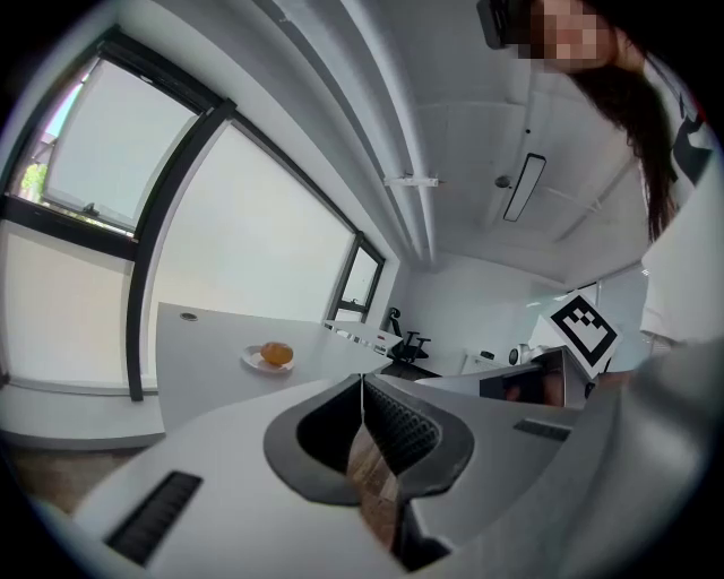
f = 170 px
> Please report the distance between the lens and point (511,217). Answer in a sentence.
The range from the camera to point (511,217) is 1.82 metres.
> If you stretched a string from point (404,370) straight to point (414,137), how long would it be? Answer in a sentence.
Going straight from point (404,370) to point (414,137) covers 3.09 metres.
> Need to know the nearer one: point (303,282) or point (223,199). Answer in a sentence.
Of point (223,199) and point (303,282), the one nearer the lens is point (223,199).
